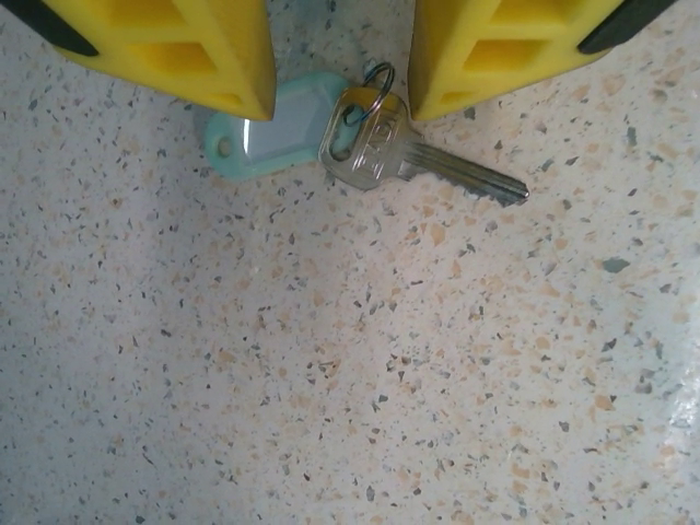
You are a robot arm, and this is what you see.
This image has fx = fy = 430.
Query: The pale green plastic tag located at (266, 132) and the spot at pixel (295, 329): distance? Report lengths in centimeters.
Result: 5.7
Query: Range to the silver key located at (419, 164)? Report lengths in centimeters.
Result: 10.9
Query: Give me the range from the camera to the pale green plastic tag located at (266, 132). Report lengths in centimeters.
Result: 12.2
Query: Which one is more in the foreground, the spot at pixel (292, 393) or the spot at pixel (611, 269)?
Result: spot at pixel (611, 269)
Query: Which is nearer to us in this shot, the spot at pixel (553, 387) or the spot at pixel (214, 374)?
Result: spot at pixel (553, 387)
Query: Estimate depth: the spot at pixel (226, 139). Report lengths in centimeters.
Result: 12.6
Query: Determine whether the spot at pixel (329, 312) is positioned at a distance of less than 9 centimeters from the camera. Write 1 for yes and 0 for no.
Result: 0
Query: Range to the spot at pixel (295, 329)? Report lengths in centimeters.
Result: 12.6
